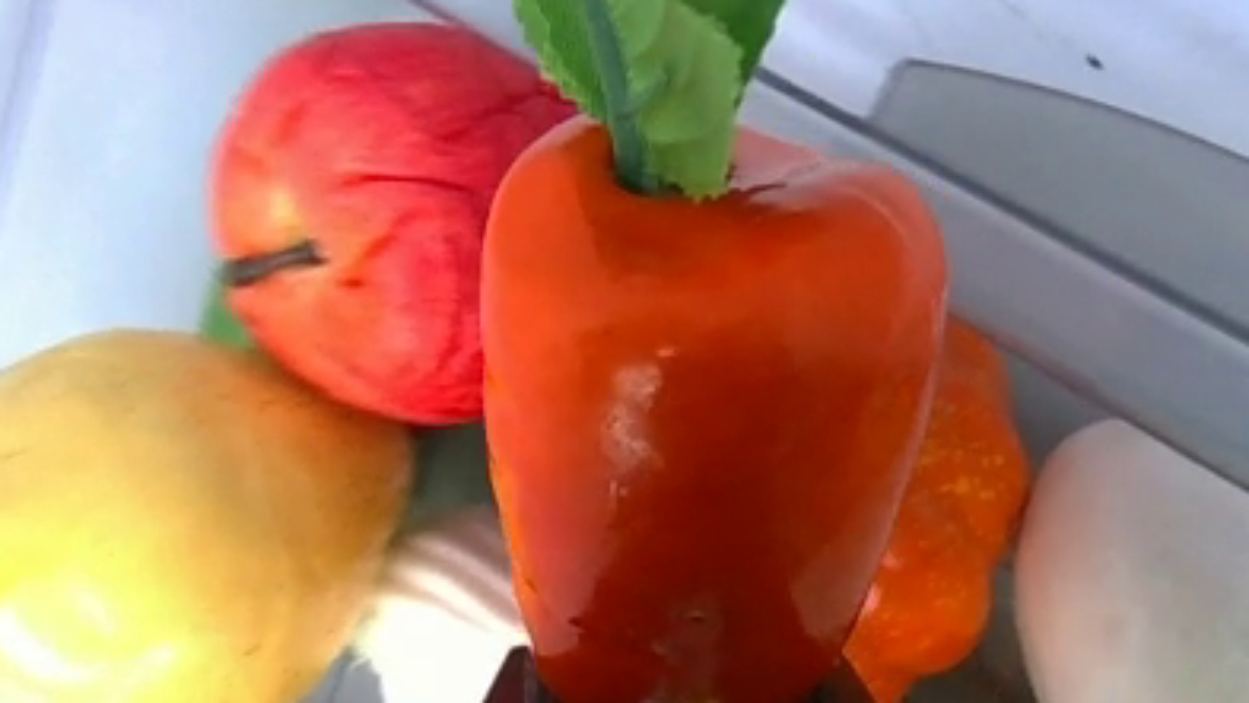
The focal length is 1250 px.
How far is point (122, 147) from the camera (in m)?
0.237
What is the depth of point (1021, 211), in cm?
13.7
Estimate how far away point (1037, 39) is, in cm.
21.8
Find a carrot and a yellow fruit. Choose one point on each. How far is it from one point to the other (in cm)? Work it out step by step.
Carrot: pixel (713, 300), depth ≈ 9.3 cm
Yellow fruit: pixel (135, 545), depth ≈ 18.8 cm
Offset in the image plane ≈ 8.9 cm
Depth offset = 18.8 − 9.3 = 9.5 cm
Distance = √(offset in the image plane² + depth offset²) = √(8.9² + 9.5²) = 13.0 cm
